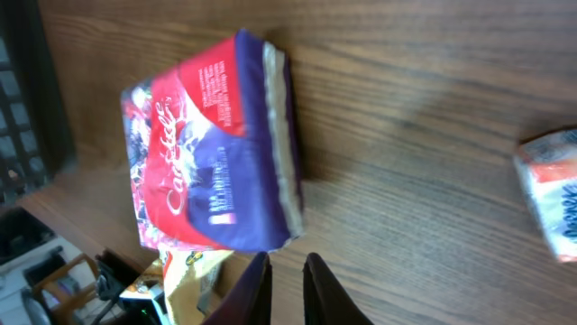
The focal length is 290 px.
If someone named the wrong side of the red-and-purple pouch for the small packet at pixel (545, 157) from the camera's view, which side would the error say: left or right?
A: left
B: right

A

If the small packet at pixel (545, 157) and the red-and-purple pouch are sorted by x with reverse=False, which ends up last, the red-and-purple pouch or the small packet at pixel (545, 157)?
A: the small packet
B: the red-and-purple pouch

A

